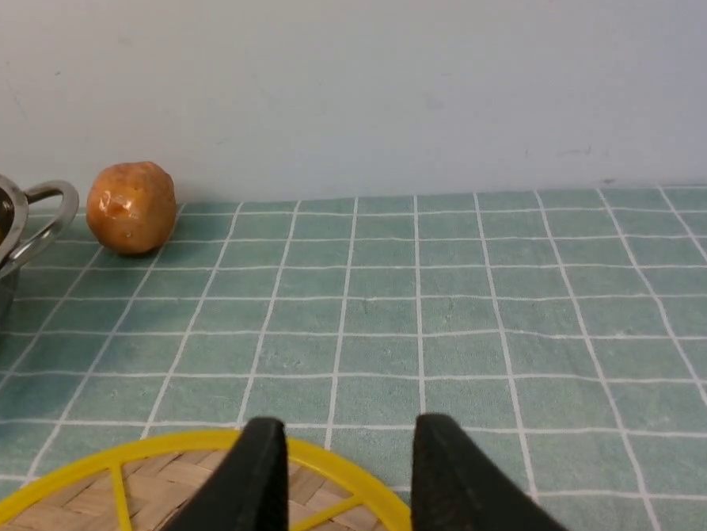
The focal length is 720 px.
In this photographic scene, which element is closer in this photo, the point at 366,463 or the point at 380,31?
the point at 366,463

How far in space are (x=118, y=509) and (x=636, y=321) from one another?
0.279 metres

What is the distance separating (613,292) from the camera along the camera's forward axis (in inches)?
16.56

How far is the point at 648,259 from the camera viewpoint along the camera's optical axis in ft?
1.478

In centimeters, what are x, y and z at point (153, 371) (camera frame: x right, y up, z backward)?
(-11.0, -5.8, -39.1)

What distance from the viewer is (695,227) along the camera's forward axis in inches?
18.95

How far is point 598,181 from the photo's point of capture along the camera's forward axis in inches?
21.12

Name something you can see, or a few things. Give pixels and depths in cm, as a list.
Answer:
- lid [173,492]: 29.3 cm

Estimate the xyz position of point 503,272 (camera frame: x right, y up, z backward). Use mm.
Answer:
(93, -4, -449)

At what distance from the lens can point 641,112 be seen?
0.503 metres

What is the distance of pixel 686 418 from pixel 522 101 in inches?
10.00

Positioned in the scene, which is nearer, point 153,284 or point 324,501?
point 324,501

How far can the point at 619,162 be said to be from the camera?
0.526 metres

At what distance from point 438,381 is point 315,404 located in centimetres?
6.3

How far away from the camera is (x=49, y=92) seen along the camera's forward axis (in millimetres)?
519

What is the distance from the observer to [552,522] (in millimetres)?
83

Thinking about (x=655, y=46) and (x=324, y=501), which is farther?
(x=655, y=46)

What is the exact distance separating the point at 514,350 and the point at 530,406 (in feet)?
0.146
